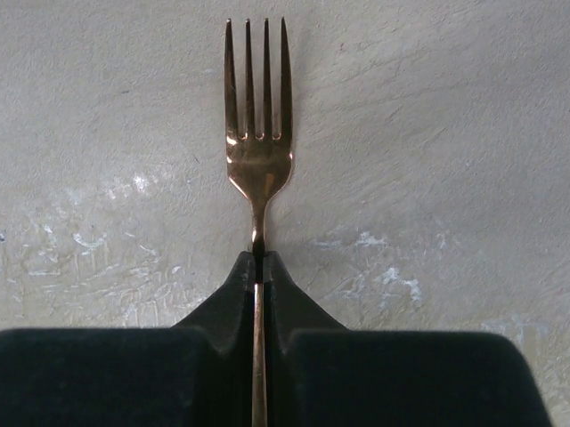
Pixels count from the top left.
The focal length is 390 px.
Input: Tell me the distance from the viewpoint to point (x=416, y=146). Report lengths in centimeters. Format: JSON
Output: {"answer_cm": 14}
Input: From where this photo was taken, how far away is point (x=361, y=113) (centimeters)? Format: JSON
Output: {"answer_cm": 14}
Input: Is point (x=131, y=124) less than 5.7 centimetres from the camera? Format: JSON
Output: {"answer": false}
Input: Given 29 centimetres, is point (x=489, y=227) nearer the camera than that? Format: JSON
Output: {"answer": true}
Input: From this vantage point, how far off is point (x=472, y=269) (centimeters)? Format: JSON
Output: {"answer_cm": 15}
